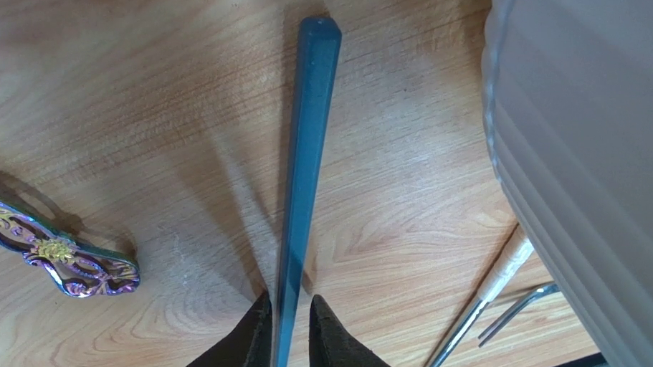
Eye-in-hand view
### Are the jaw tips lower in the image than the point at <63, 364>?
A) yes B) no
B

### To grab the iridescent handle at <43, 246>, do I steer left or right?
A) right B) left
B

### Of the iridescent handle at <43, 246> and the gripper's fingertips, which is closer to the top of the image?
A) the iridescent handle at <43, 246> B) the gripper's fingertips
A

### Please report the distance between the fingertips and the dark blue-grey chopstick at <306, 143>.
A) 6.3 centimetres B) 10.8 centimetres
A

